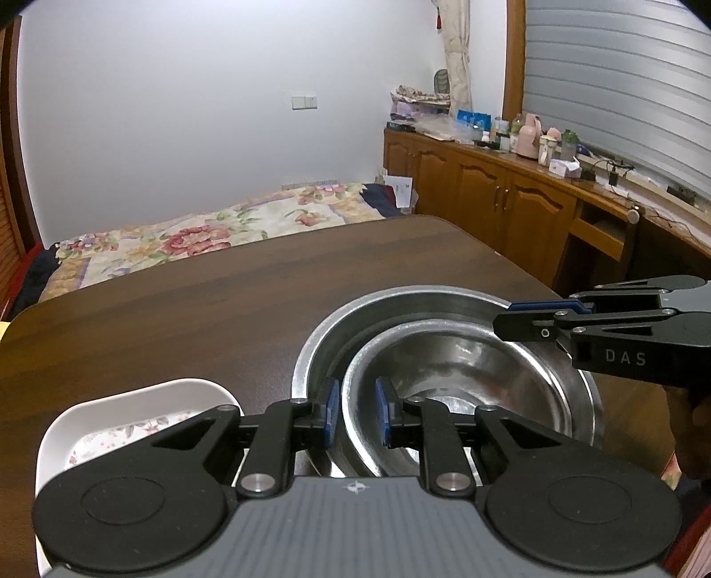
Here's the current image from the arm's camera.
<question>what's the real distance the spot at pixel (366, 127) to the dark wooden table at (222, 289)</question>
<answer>It's about 220.4 centimeters.</answer>
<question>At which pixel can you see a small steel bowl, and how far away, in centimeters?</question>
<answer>(467, 369), 21.1 centimeters</answer>
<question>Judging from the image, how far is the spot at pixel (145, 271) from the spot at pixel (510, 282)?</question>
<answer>Somewhere around 45.0 centimeters.</answer>
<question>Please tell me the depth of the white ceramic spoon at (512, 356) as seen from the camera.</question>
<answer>The camera can't see the white ceramic spoon from here.</answer>
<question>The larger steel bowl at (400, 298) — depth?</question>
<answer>I'd estimate 20.8 centimeters.</answer>
